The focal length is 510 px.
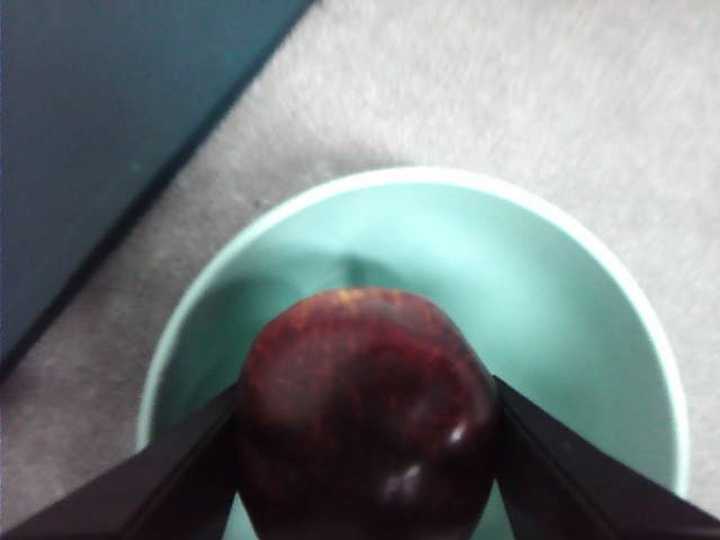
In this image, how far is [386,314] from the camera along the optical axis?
10.2 centimetres

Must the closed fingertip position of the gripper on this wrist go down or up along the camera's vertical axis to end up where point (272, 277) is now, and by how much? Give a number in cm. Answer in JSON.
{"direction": "up", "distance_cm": 2.8}

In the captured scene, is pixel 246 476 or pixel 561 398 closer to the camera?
pixel 246 476

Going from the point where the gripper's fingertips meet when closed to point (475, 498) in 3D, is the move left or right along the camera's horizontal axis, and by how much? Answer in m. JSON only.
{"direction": "right", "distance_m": 0.019}

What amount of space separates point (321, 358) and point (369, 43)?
0.451 feet

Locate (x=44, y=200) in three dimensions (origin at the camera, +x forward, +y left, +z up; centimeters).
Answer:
(17.0, 10.7, 2.3)

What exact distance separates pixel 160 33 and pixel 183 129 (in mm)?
38

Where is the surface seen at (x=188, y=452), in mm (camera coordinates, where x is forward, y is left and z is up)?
(88, 31, -31)

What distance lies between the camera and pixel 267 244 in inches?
5.09

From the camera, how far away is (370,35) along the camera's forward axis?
0.190 metres

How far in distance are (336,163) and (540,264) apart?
80 millimetres

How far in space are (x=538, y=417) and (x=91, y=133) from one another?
165mm

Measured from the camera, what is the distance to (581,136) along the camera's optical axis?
0.619 feet

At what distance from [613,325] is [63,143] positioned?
18.1 centimetres

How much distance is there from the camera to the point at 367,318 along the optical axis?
0.100 m

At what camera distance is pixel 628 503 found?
0.072 metres

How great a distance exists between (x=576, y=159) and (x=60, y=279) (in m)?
0.182

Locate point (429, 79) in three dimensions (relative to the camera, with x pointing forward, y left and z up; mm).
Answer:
(189, -22, 71)

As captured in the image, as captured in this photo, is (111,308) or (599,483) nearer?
(599,483)

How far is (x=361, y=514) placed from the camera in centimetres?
9.0

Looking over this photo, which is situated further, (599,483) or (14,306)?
(14,306)

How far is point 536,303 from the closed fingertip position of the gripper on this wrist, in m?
0.058

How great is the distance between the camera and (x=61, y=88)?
17.6cm

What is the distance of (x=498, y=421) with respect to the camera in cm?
10.2

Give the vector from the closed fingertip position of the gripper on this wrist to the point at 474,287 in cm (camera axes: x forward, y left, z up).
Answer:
(3.5, -3.2, 2.4)

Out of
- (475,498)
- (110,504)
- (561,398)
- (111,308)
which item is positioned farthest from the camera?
(111,308)

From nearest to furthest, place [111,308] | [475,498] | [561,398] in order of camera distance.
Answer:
[475,498], [561,398], [111,308]
